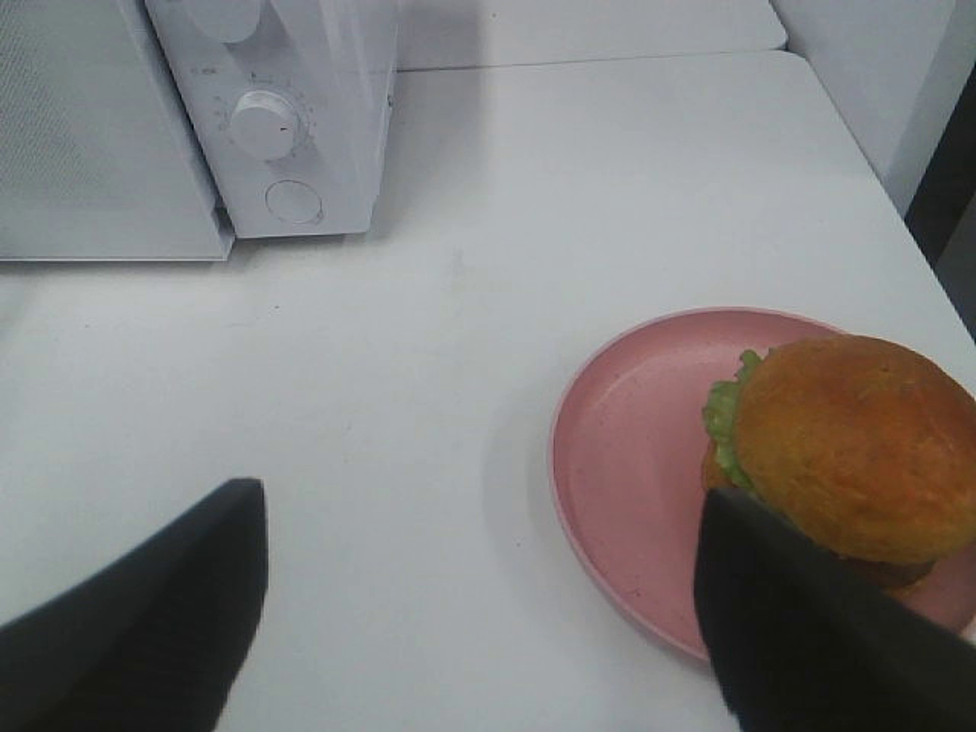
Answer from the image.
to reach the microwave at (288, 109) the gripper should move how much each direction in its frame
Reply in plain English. 10.7 cm left, 3.8 cm up and 35.6 cm forward to get there.
